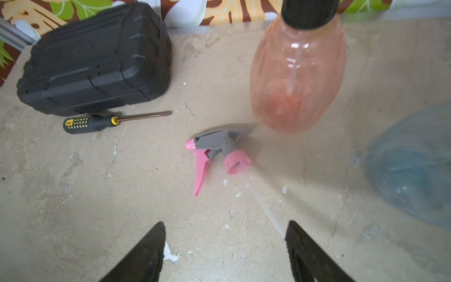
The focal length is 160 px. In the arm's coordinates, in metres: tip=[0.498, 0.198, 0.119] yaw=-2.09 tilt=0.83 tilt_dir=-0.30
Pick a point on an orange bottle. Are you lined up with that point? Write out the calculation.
Orange bottle: pixel (298, 73)
Going straight down, the gripper lands at: (245, 216)
Offset right in the picture ~ 0.055 m
Offset up in the picture ~ 0.099 m
Picture right, in the arm's axes = (cos(yaw), sin(yaw)) = (cos(-2.09), sin(-2.09)) = (-0.496, -0.868)
Picture up, in the arm's axes = (-sin(yaw), cos(yaw)) = (0.868, -0.496)
Move = offset right * picture right + offset up * picture up = 0.055 * (-0.496, -0.868) + 0.099 * (0.868, -0.496) = (0.059, -0.097) m
New position = tip + move = (0.498, 0.198) + (0.059, -0.097) = (0.557, 0.101) m
Length of the move = sqrt(0.059**2 + (-0.097)**2) = 0.114 m
Lined up (within 0.02 m)? 0.114 >= 0.02, so no
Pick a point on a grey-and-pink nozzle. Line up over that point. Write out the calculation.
Grey-and-pink nozzle: pixel (214, 139)
Going straight down, the gripper lands at: (245, 216)
Offset right in the picture ~ -0.034 m
Offset up in the picture ~ 0.085 m
Picture right, in the arm's axes = (cos(yaw), sin(yaw)) = (cos(-2.09), sin(-2.09)) = (-0.496, -0.868)
Picture up, in the arm's axes = (-sin(yaw), cos(yaw)) = (0.868, -0.496)
Move = offset right * picture right + offset up * picture up = -0.034 * (-0.496, -0.868) + 0.085 * (0.868, -0.496) = (0.091, -0.013) m
New position = tip + move = (0.498, 0.198) + (0.091, -0.013) = (0.589, 0.185) m
Length of the move = sqrt(0.091**2 + (-0.013)**2) = 0.092 m
Lined up before moving (within 0.02 m)? 0.092 >= 0.02, so no
